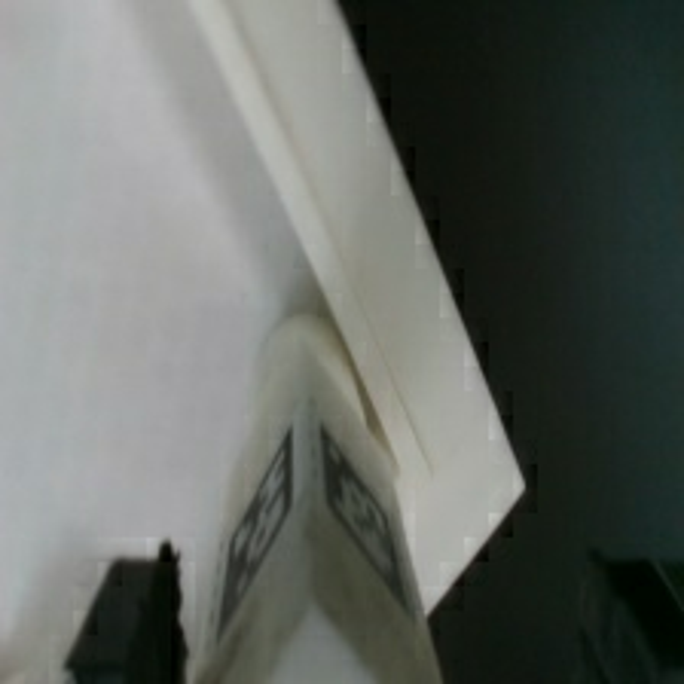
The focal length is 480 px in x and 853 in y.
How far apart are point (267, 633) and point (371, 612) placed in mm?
16

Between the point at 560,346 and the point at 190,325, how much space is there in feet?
0.409

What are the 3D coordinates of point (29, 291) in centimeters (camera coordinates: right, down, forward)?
(-9.3, -0.7, 14.1)

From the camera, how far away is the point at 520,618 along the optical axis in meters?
0.184

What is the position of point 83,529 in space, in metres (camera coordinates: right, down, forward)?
(-0.084, 0.035, 0.155)

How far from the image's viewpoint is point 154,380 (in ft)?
0.493

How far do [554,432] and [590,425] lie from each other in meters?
0.014

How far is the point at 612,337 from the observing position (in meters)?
0.172

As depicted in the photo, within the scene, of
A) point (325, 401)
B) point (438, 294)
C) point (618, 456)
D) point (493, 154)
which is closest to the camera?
point (325, 401)

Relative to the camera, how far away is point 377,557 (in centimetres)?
8.8

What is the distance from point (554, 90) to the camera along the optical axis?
0.509 ft

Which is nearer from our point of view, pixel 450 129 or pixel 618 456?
pixel 450 129

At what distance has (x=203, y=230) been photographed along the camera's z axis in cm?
14.5

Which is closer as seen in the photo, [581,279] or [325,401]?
[325,401]

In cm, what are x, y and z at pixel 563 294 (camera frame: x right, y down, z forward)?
(7.4, -0.8, 16.6)

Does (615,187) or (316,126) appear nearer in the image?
(316,126)

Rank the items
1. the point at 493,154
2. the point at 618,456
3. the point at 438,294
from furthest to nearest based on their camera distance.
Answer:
the point at 618,456, the point at 493,154, the point at 438,294

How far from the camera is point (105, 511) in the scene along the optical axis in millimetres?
155

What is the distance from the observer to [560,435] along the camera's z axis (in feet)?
0.573

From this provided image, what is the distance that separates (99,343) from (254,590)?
0.094m

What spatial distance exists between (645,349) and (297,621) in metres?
0.161

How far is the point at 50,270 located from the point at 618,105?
0.179 m

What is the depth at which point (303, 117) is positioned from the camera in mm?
121
